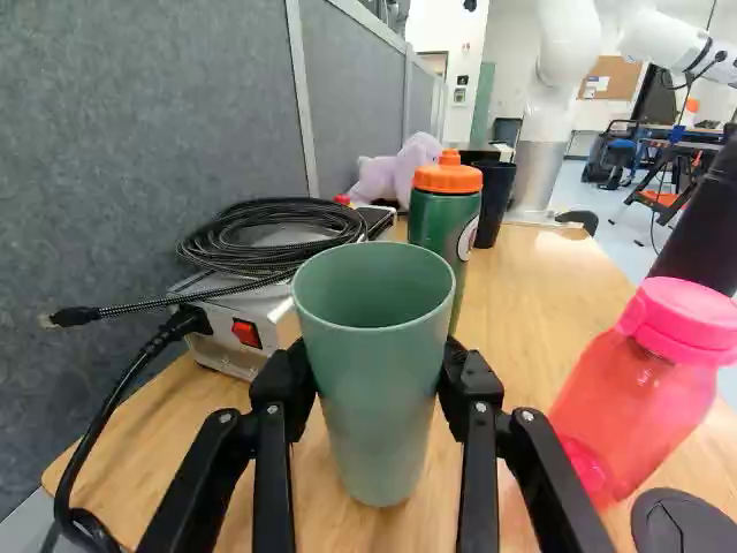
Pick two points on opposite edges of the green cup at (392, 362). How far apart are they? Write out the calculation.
True size: about 14.4 cm
Opposite edges: (362, 243), (420, 472)
Size in pixels = sqrt((420 - 362)^2 + (472 - 243)^2) = 236 px
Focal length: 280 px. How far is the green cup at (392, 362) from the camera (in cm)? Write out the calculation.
Distance from the camera = focal length * true size / size in pixels = 280 * 14.4 / 236 = 17.1 cm
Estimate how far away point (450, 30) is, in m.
4.493
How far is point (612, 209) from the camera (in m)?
3.225
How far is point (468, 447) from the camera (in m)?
0.106
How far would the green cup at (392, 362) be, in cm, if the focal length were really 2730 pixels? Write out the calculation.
Distance from the camera = focal length * true size / size in pixels = 2730 * 14.4 / 236 = 166.6 cm
